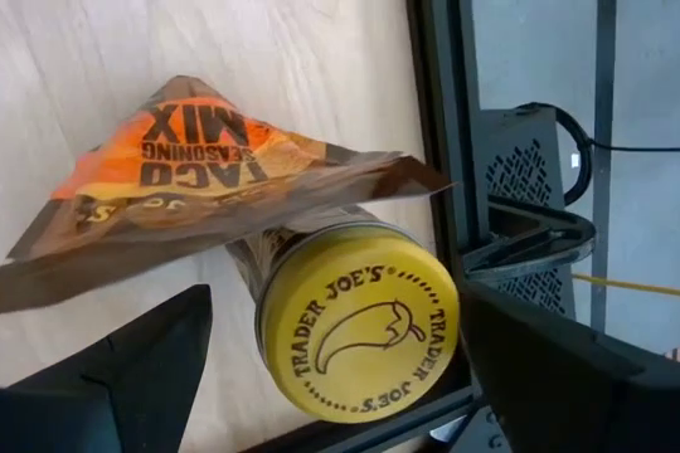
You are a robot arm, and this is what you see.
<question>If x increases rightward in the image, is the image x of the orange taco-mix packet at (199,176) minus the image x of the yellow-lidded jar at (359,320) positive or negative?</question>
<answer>Negative.</answer>
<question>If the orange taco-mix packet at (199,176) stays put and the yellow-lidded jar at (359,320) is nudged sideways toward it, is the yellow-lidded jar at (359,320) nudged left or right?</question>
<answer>Left.</answer>
